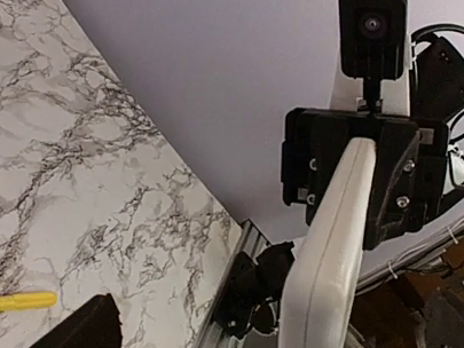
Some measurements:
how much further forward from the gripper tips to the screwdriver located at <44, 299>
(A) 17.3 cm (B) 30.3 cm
(A) 17.3 cm
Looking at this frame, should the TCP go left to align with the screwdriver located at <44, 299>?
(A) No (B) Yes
(B) Yes
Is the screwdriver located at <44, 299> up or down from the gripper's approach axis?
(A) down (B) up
(A) down
